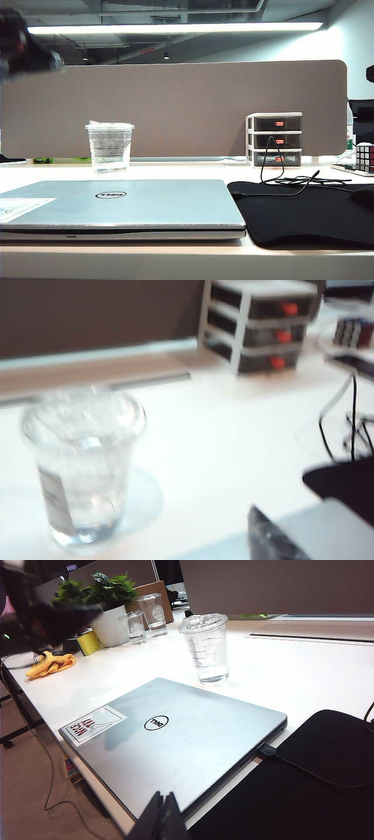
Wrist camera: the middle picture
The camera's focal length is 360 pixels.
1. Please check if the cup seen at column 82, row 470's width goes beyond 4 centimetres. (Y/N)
Y
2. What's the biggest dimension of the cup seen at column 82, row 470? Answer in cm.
The true length of the cup seen at column 82, row 470, not its pixel size, is 12.6 centimetres.
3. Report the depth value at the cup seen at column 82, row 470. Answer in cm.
The scene depth at the cup seen at column 82, row 470 is 25.3 centimetres.
